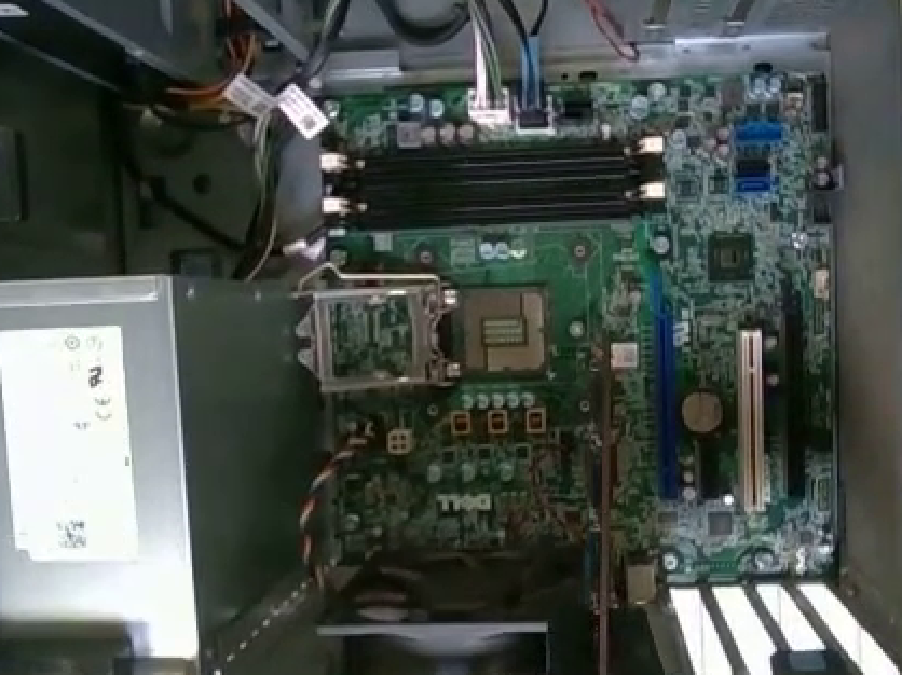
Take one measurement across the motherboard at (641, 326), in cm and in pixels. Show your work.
Real size ≈ 24.7 cm
Endpoints: (303, 326), (831, 326)
Apparent size = 831 − 303 = 528 px
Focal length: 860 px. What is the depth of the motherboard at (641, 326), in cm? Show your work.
Distance = focal length × real size / apparent size = 860 × 24.7 / 528 = 40.2 cm
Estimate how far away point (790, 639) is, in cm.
34.4
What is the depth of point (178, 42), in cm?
36.5
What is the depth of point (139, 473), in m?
0.283
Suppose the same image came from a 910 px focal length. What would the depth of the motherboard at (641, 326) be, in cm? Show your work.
Distance = focal length × real size / apparent size = 910 × 24.7 / 528 = 42.6 cm
